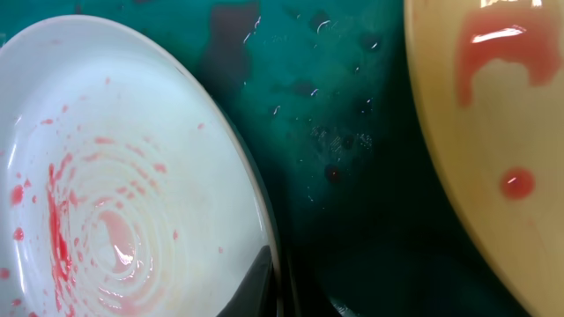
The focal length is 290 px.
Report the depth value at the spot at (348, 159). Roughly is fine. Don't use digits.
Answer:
nine centimetres
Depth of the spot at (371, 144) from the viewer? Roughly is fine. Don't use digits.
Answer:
nine centimetres
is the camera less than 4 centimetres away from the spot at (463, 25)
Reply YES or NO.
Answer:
NO
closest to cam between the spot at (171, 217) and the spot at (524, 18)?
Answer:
the spot at (524, 18)
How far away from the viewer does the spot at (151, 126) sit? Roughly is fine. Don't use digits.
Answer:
twelve centimetres
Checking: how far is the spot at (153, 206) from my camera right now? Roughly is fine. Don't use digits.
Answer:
twelve centimetres
